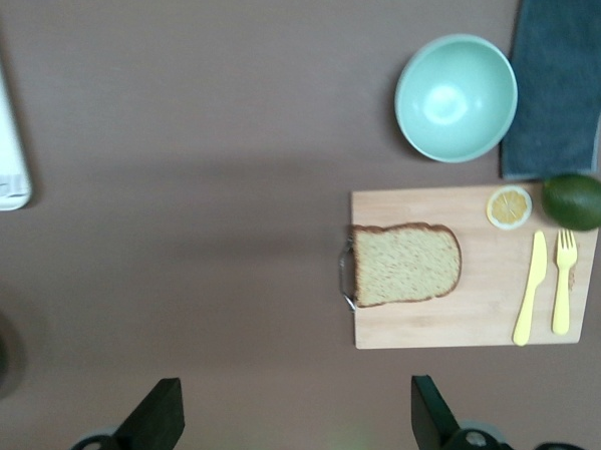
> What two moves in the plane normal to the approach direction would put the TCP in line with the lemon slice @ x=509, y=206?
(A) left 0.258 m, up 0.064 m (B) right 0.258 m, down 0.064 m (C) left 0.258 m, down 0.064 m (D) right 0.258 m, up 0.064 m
D
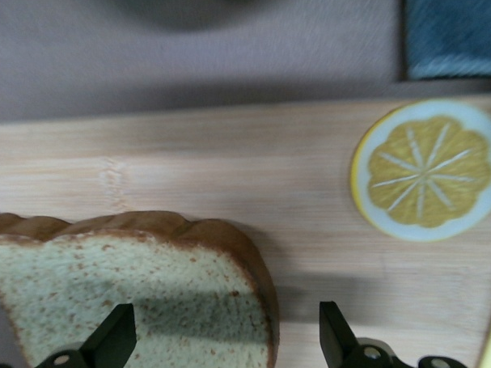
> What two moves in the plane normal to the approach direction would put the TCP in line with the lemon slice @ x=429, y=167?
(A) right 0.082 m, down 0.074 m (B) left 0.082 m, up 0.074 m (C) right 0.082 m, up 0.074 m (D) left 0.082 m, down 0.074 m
C
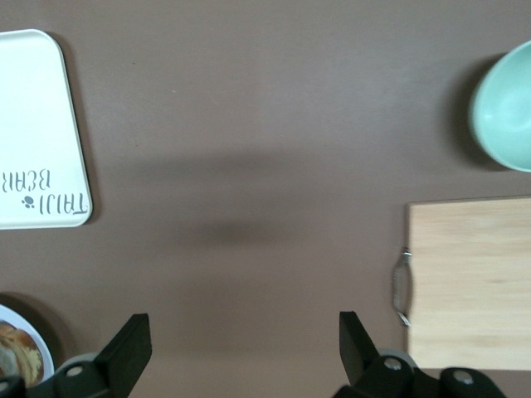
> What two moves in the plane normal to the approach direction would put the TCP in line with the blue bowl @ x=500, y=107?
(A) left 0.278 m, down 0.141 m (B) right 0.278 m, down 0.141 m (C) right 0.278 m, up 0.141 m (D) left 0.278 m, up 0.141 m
C
